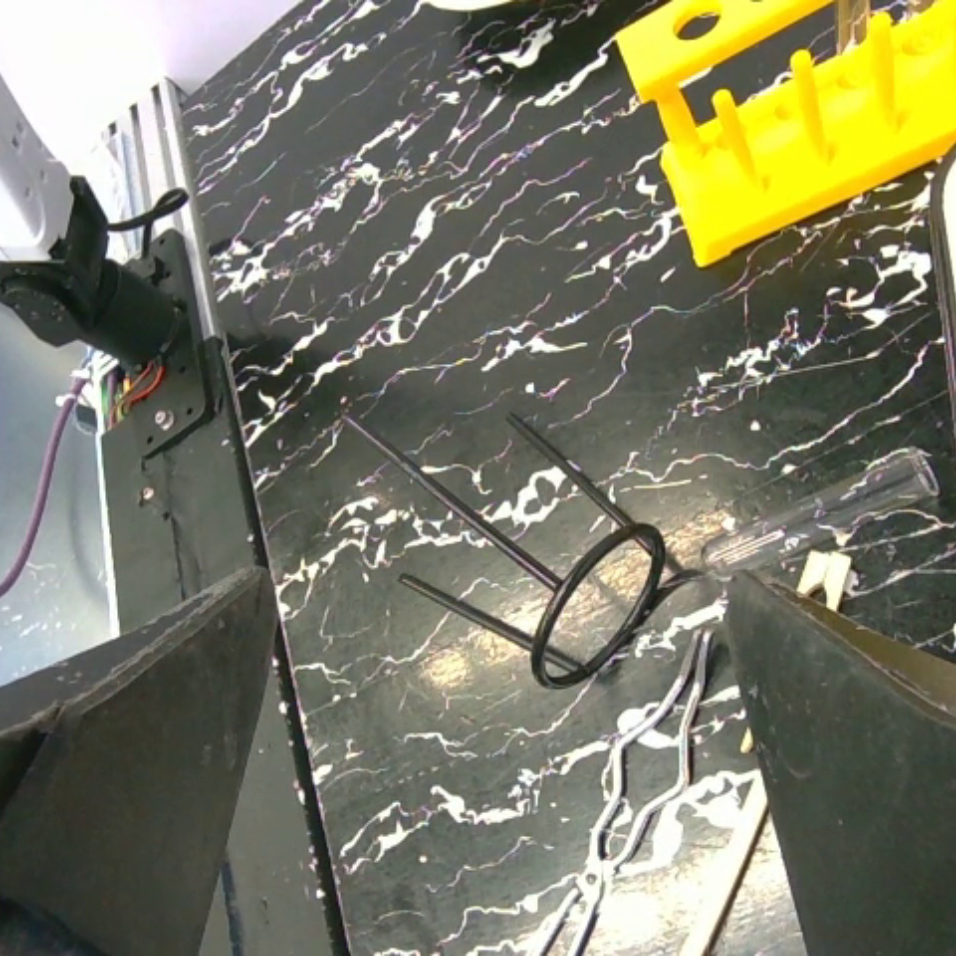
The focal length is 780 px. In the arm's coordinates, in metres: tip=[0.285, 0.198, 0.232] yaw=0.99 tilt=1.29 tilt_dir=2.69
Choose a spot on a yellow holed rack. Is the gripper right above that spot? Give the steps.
Yellow holed rack: at (879, 110)
Going straight down, the gripper lands at: (726, 705)
Error right in the picture ≈ 0.108 m
Error up in the picture ≈ 0.260 m
Picture right, in the arm's axes = (cos(yaw), sin(yaw)) = (cos(0.99), sin(0.99)) = (0.549, 0.836)
Picture up, in the arm's axes = (-sin(yaw), cos(yaw)) = (-0.836, 0.549)
Move = error right × picture right + error up × picture up = 0.108 × (0.549, 0.836) + 0.260 × (-0.836, 0.549) = (-0.158, 0.233) m
New position = tip + move = (0.285, 0.198) + (-0.158, 0.233) = (0.127, 0.431) m
Length of the move = √((-0.158)² + 0.233²) = 0.282 m
Lined up (within 0.02 m)? 0.282 ≥ 0.02, so no
